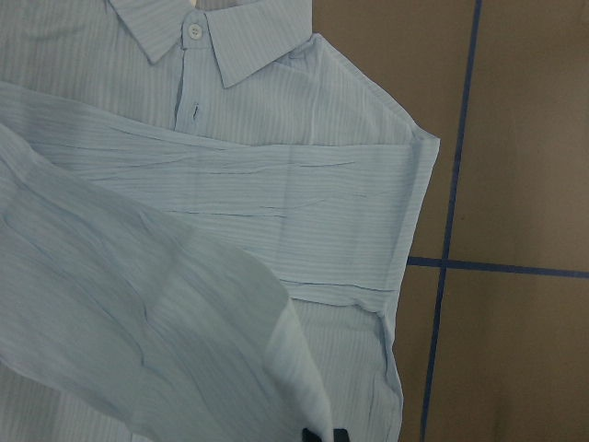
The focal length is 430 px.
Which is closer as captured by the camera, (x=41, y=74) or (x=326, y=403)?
(x=326, y=403)

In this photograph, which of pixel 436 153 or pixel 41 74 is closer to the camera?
pixel 41 74

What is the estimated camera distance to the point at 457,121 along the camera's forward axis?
51.6cm

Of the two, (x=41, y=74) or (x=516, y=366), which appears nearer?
(x=41, y=74)

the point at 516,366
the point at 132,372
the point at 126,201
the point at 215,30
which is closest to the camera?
the point at 132,372

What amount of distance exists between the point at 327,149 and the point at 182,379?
27.2 centimetres

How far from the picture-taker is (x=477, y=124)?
0.531 m

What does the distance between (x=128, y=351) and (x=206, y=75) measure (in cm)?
23.9

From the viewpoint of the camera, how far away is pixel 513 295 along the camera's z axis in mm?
581

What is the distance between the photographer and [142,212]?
26.9cm

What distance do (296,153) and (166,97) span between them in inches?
5.05

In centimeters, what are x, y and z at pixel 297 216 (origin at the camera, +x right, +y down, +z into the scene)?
(0.3, -0.7, 41.7)

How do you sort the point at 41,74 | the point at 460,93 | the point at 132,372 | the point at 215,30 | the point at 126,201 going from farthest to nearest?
the point at 460,93 > the point at 215,30 > the point at 41,74 > the point at 126,201 > the point at 132,372

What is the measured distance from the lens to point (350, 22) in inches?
17.21

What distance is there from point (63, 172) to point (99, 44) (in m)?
0.110

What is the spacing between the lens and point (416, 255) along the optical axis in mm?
495

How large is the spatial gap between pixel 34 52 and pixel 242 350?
0.878 ft

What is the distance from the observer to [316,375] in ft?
0.618

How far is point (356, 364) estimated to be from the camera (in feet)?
1.512

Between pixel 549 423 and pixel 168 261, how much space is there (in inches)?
26.04

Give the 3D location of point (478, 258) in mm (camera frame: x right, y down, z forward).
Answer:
(233, 44, 544)

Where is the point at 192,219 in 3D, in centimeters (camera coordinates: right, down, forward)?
(-8.8, -0.3, 36.9)

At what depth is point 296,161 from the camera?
414mm
